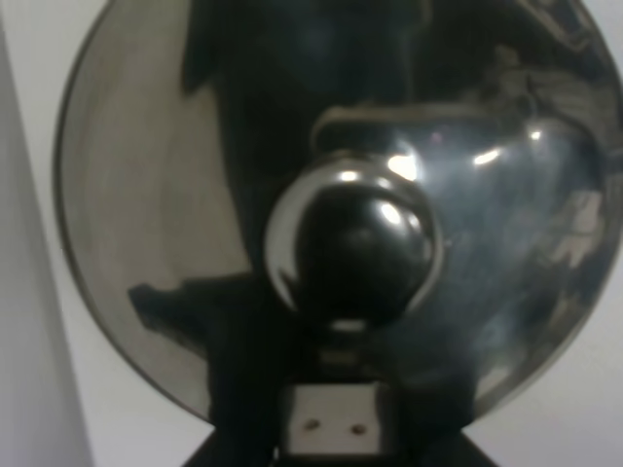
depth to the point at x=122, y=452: 13.6 in.
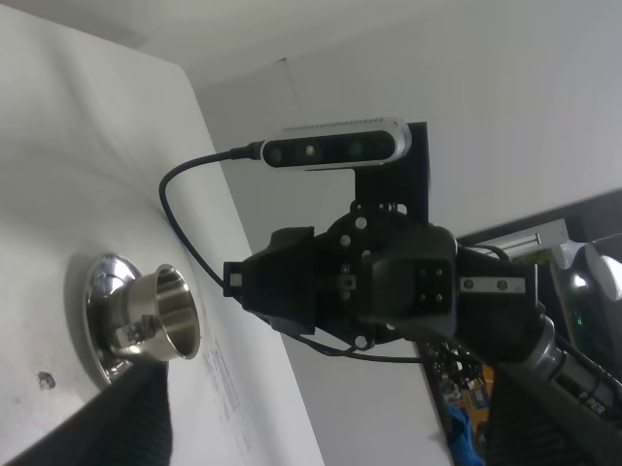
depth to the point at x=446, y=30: 35.8 in.
